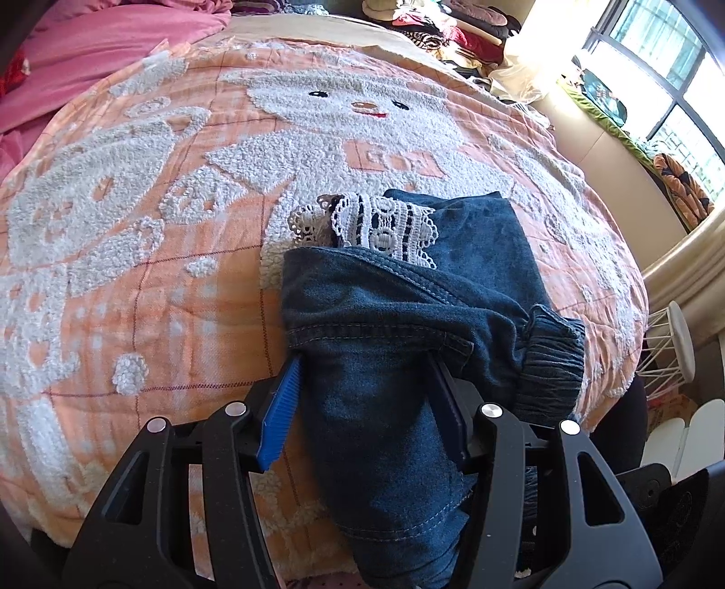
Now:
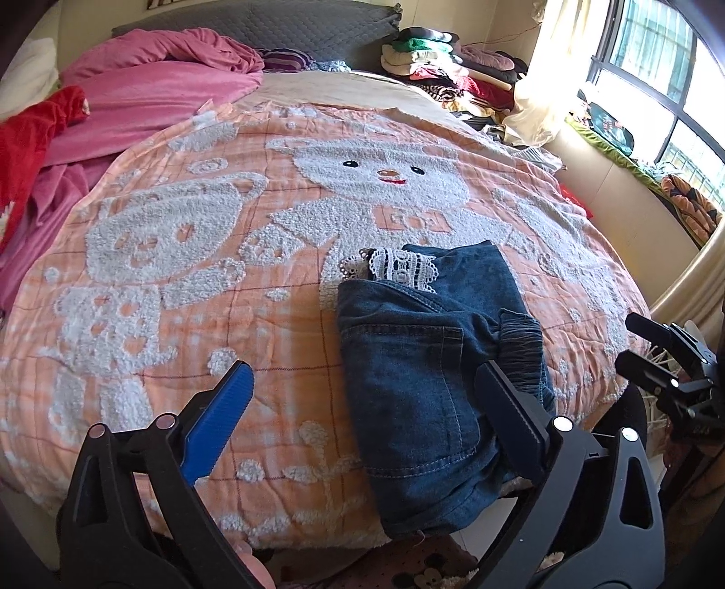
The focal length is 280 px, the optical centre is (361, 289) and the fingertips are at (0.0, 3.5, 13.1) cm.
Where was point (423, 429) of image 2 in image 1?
[420, 478]
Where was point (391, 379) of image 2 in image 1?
[369, 409]
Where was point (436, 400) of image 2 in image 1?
[435, 433]
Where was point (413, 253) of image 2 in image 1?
[402, 202]
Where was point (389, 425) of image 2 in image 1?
[369, 474]
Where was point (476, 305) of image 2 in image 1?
[486, 280]
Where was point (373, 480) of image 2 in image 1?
[350, 538]
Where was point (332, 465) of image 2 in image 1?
[290, 516]
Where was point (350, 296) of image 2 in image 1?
[299, 275]
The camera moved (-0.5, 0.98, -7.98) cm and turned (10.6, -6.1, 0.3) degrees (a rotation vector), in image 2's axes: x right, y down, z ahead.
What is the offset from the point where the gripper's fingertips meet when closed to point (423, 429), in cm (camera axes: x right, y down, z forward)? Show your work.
In image 1: (420, 478)
Lens distortion: too large to triangulate
Depth by eye: about 14.6 cm
Right of the camera: about 3.6 cm
Down from the camera: about 8.2 cm
Offset = (right, down, depth) - fingertips = (3.6, 8.2, 14.6) - (0.0, 3.5, 13.1) = (3.6, 4.7, 1.5) cm
Between the fingers? no
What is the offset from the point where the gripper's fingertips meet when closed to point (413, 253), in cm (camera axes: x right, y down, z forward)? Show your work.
In image 1: (402, 202)
Lens distortion: small
Corrected for the turn = (402, 202) rotated by (-10.6, 6.1, -0.3) degrees = (431, 255)
Shift in x = 431 - 413 = 18 px
Pixels from centre = 431 - 361 = 70 px
Depth = (focal length * move right - pixels from centre * move ahead) / shift = (280 * (-0.5) - 70 * (-7.98)) / 18 = (-140 - (-558.6)) / 18 = 418.6 / 18 = 23.3 cm
Right of the camera = (x - centre x) * depth / focal length = (413 - 361) * 23.3 / 280 = 4.3 cm
Down from the camera = (y - centre y) * depth / focal length = (253 - 289) * 23.3 / 280 = -3.0 cm
Offset = (right, down, depth) - fingertips = (4.3, -3.0, 23.3) - (0.0, 3.5, 13.1) = (4.3, -6.5, 10.2) cm
Between the fingers? no
